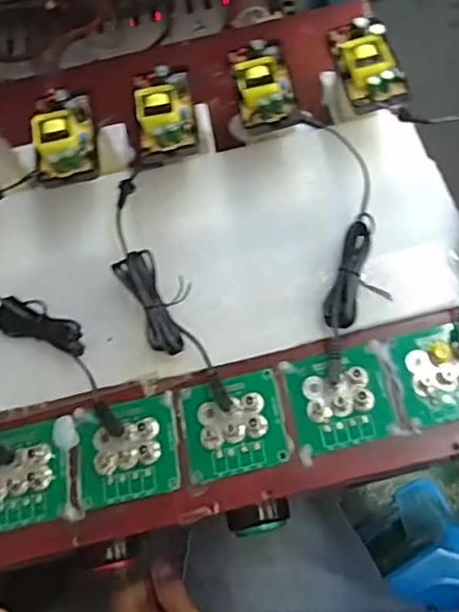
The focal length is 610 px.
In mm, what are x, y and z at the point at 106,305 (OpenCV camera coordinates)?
(-90, -3, 474)

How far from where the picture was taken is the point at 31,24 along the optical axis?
0.643 m

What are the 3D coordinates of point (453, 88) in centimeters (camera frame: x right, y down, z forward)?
(51.0, -49.4, 129.8)

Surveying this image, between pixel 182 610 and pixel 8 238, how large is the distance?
329mm

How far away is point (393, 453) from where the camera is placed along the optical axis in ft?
1.371

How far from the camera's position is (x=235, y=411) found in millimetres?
436

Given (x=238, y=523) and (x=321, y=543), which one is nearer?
(x=238, y=523)

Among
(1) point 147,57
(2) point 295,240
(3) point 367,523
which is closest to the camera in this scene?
(2) point 295,240

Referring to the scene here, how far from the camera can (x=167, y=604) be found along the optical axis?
21.87 inches

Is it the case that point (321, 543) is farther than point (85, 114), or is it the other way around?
point (321, 543)

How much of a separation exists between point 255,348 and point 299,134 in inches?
6.58

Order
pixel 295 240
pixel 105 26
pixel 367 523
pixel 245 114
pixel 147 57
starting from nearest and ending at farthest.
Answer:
pixel 245 114, pixel 295 240, pixel 147 57, pixel 105 26, pixel 367 523

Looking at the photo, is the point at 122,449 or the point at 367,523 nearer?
the point at 122,449

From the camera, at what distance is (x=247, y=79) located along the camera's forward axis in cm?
40.0

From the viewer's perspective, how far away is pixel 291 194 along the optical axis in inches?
18.21

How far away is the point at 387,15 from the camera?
1398mm

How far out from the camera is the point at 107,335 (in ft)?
1.521

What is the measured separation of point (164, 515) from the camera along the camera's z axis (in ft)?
1.409

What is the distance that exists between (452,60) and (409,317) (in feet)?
3.780

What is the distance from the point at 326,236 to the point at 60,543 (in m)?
0.266

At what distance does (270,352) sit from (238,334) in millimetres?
27

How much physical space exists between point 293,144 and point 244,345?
0.158 m

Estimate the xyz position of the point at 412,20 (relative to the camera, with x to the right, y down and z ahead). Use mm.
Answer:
(456, -711, 1406)
